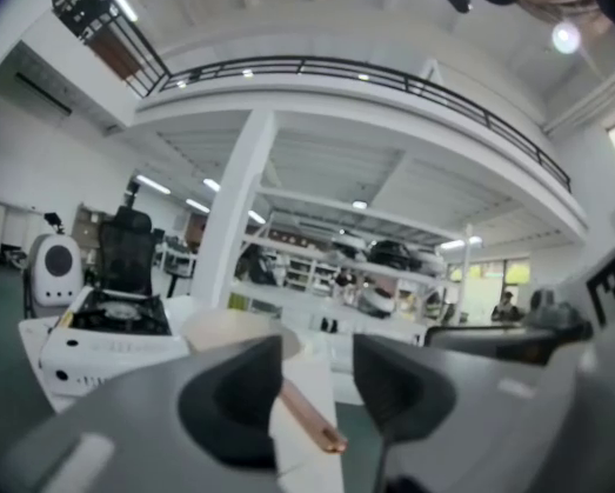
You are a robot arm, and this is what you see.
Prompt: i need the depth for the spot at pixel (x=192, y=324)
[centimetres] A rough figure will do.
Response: 39 cm

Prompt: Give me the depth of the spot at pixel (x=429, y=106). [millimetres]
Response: 1196 mm

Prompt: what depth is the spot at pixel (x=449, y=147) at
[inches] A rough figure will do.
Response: 49 in

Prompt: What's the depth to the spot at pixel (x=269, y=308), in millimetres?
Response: 2526 mm

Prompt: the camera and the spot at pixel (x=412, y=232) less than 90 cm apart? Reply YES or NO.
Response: NO

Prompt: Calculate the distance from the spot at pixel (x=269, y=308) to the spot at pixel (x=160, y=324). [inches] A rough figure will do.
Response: 92 in

